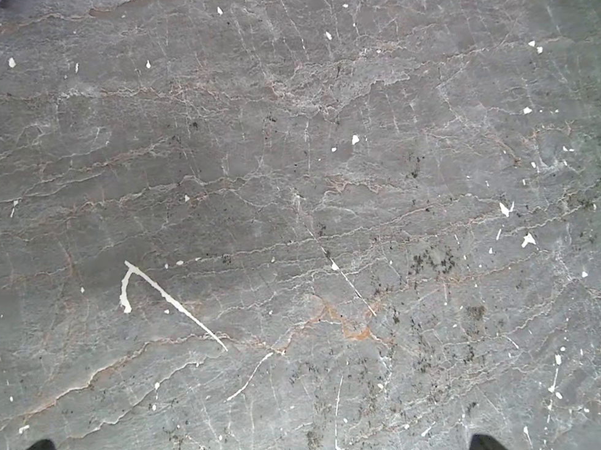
Query: Verify: the surface at column 221, row 163 has smaller depth from the camera than the surface at column 535, row 275.
Result: Yes
Query: In this picture, how far from the camera is the surface at column 385, row 63? (Unit: m)
Result: 0.282 m
Query: Can you tell how much farther the camera is from the surface at column 172, row 99 than from the surface at column 112, row 300? (Unit: m)
Result: 0.032 m
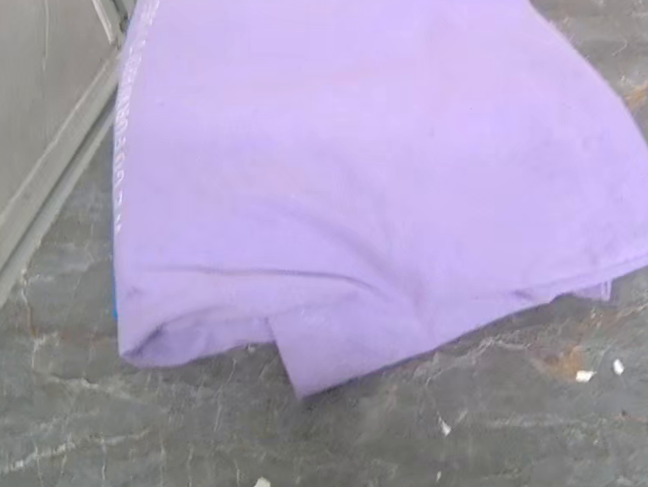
Query: Verify: the surface at column 366, row 387 has smaller depth from the camera than the surface at column 17, row 49.
Result: Yes
Query: In this picture, how far from the camera is the surface at column 495, row 423? (Unit: m)
Result: 0.208 m
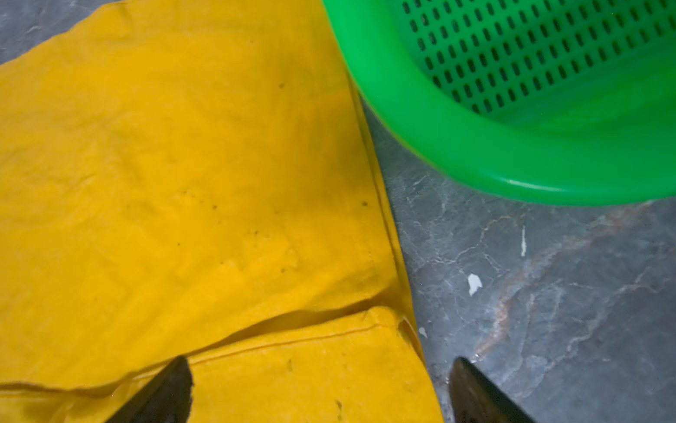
Query: Verify: the surface at column 133, row 325 has smaller depth from the camera than the surface at column 549, row 247.
Result: No
Query: In this picture, how far from the camera is the surface at column 615, row 58? (Unit: m)
Result: 0.155 m
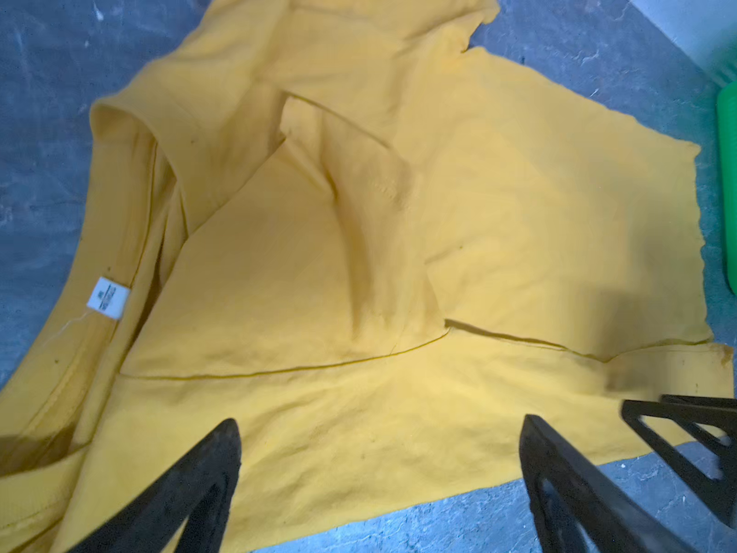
Query: Verify: the surface at column 674, row 514 has smaller depth from the camera than the surface at column 352, row 290.
Result: No
Query: In this picture, how far from the camera is the surface at column 385, row 443? (Unit: m)
Result: 0.202 m
